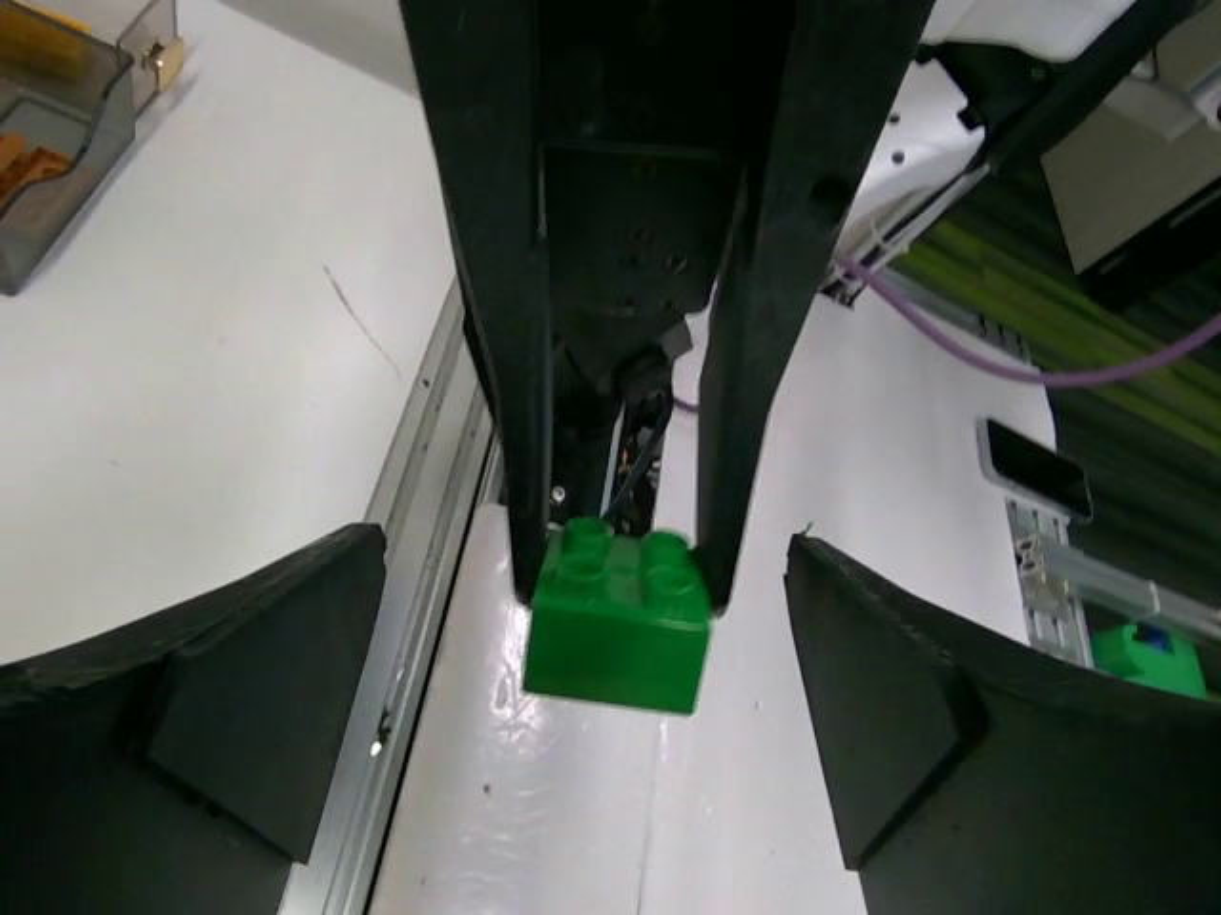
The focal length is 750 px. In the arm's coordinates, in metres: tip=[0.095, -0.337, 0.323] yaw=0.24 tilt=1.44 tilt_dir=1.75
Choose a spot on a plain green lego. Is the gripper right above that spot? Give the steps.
Plain green lego: pixel (620, 610)
Where the gripper would land: (580, 547)
Gap right in the image ≈ 0.002 m
Gap up in the image ≈ -0.017 m
Image right, in the arm's axes = (cos(yaw), sin(yaw)) = (cos(0.24), sin(0.24)) = (0.971, 0.238)
Image up, in the arm's axes = (-sin(yaw), cos(yaw)) = (-0.238, 0.971)
Move = gap right × image right + gap up × image up = 0.002 × (0.971, 0.238) + (-0.017) × (-0.238, 0.971) = (0.006, -0.016) m
Goal = tip + move = (0.095, -0.337) + (0.006, -0.016) = (0.101, -0.353) m
Distance to move = √(0.006² + (-0.016)²) = 0.017 m
Lined up (within 0.02 m)? 0.017 < 0.02, so yes
